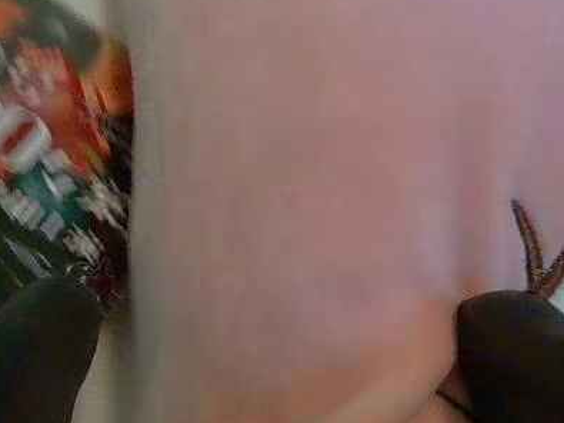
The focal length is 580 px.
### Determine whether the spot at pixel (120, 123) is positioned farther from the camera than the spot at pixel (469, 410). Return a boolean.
true

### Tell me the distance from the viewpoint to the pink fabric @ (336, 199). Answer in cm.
about 10.2 cm

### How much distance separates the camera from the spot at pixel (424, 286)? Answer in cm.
about 10.0 cm

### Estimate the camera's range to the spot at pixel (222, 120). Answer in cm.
about 11.2 cm

